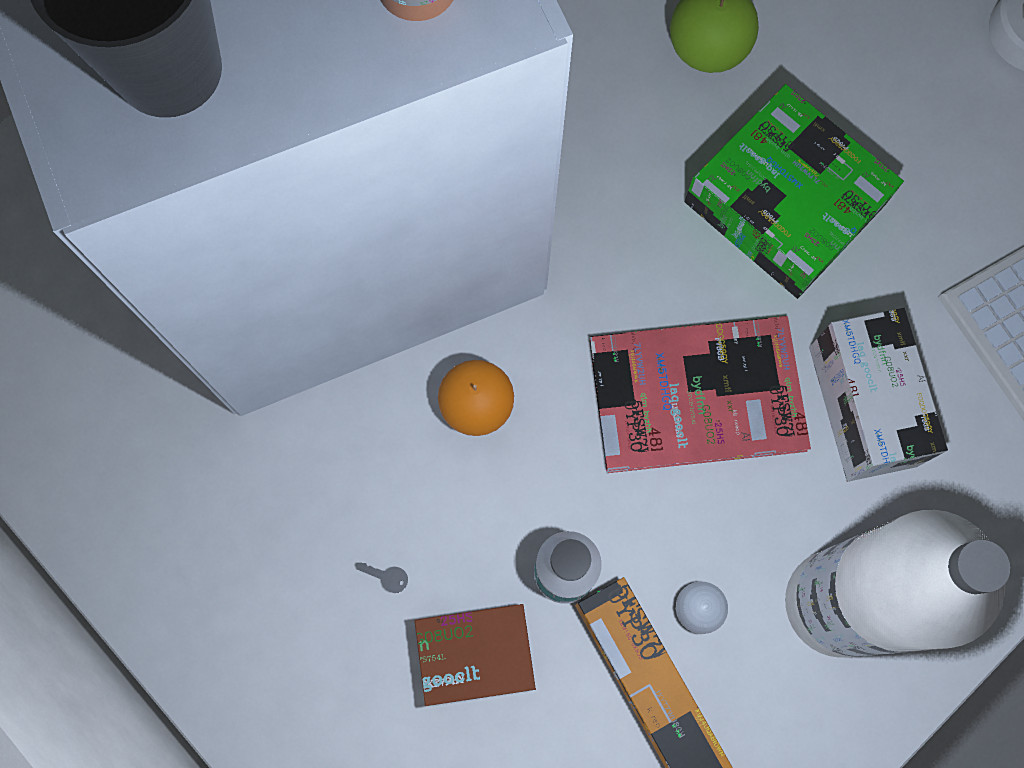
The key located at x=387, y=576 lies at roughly 98.8 centimetres from the camera.
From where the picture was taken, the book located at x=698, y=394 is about 101.8 centimetres away.
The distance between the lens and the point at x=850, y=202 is 101.6 centimetres.
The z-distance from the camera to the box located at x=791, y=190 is 101.9 centimetres.
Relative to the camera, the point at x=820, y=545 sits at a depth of 100.0 centimetres.
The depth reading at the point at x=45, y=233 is 106.5 centimetres.
